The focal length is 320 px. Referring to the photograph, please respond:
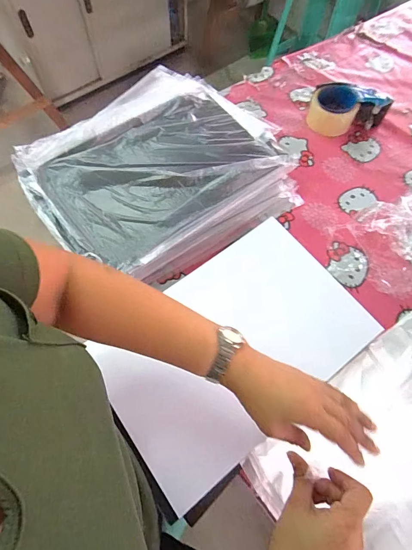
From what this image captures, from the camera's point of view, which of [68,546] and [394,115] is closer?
[68,546]

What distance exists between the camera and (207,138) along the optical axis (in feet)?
2.017

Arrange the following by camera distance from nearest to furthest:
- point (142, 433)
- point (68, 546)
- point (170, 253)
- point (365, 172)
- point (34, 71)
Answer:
point (68, 546), point (142, 433), point (170, 253), point (365, 172), point (34, 71)

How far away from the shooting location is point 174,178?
1.849ft

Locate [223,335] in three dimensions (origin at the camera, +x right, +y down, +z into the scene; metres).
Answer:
(0.019, 0.066, 0.351)

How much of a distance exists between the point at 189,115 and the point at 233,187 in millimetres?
196

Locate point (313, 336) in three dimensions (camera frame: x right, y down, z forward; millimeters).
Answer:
(166, 94, 500)

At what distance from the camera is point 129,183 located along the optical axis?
559mm

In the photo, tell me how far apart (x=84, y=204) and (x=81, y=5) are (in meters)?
1.433

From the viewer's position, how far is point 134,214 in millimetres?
535

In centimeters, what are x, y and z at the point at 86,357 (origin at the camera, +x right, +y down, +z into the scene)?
(-9.9, 6.8, 26.8)

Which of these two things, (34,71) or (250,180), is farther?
(34,71)

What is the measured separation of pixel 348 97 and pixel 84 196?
0.565 metres

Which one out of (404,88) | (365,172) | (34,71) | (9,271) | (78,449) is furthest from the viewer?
(34,71)

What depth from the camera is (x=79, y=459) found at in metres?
0.205

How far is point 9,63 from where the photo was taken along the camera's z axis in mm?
1218

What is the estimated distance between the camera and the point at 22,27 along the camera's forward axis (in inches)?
52.85

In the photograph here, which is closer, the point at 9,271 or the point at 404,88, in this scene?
the point at 9,271

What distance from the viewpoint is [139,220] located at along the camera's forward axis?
52.9 centimetres

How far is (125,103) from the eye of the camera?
0.611 m

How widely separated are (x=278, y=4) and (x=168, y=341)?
213.3cm

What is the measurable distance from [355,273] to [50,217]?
0.522 meters
